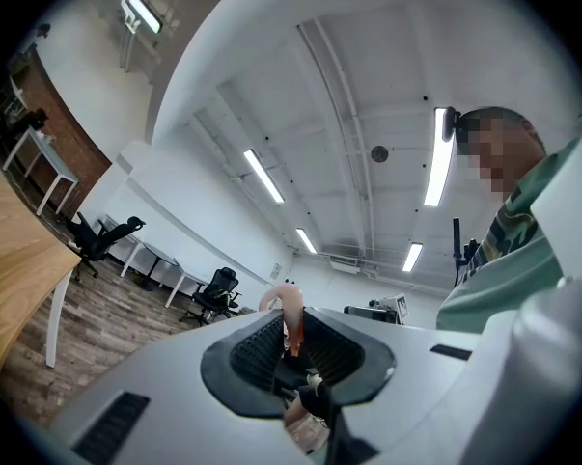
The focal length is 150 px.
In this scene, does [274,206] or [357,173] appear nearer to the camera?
[357,173]

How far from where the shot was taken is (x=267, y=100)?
1.916 meters

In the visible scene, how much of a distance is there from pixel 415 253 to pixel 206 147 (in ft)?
16.672

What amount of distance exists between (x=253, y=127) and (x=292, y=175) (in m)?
1.271

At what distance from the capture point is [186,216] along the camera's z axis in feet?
9.289

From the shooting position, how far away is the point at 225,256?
12.278ft

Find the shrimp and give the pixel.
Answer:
[291,301]

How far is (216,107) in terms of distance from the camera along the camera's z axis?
2103 mm

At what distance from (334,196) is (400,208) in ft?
4.815

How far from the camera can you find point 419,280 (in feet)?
11.169

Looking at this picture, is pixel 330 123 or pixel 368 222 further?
pixel 368 222

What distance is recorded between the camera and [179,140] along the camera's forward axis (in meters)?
2.369

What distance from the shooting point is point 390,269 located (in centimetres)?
399.3

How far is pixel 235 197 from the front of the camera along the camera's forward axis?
147.25 inches

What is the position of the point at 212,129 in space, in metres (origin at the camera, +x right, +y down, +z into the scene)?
(-1.668, -2.213, 2.522)

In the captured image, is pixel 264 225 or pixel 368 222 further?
pixel 264 225

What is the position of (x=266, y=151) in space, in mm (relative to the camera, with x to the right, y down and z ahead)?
(-484, -1630, 2698)

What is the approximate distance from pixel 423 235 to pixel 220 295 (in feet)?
15.018
